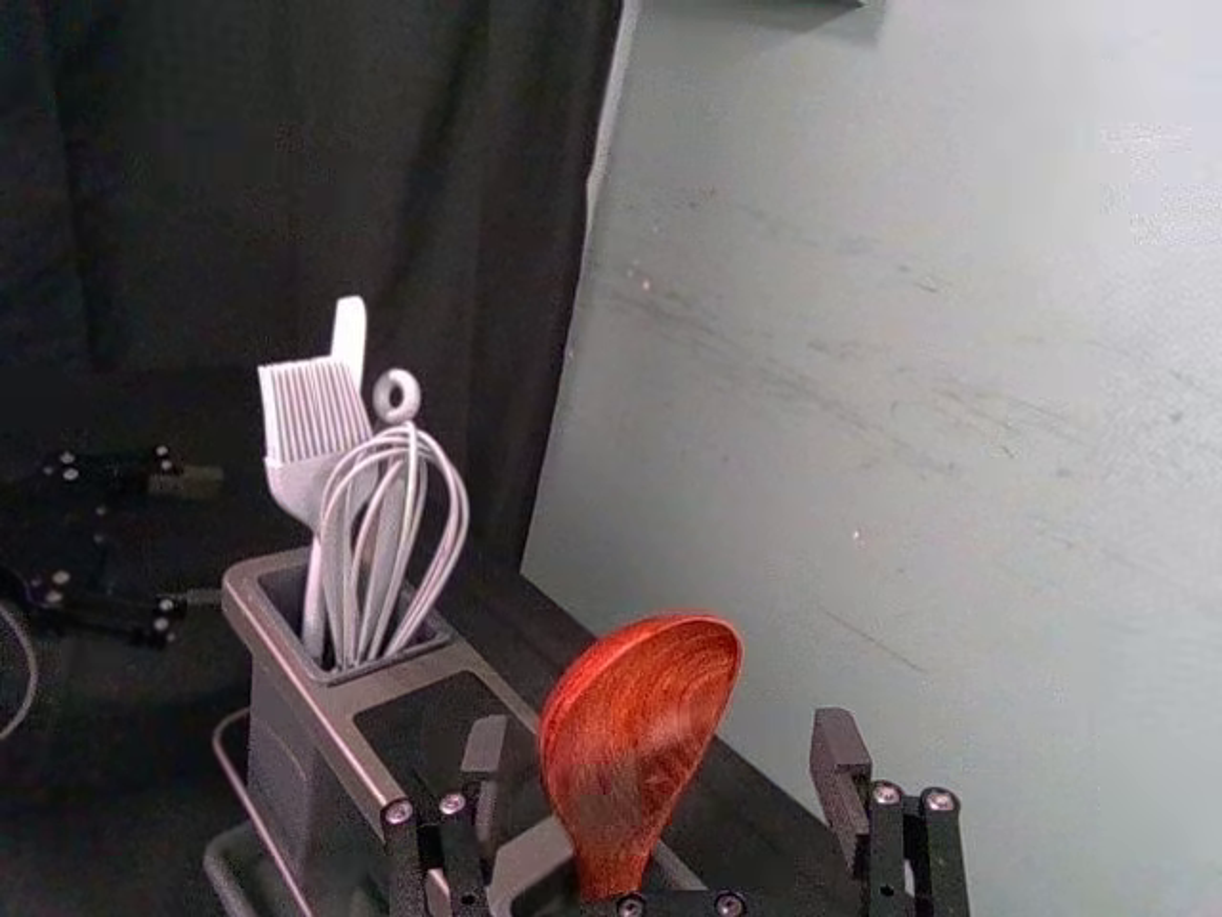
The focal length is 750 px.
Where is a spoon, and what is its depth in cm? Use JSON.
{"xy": [634, 734], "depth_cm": 20.1}
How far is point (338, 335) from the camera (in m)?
0.269
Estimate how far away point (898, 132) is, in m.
0.634
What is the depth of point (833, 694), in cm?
77.3
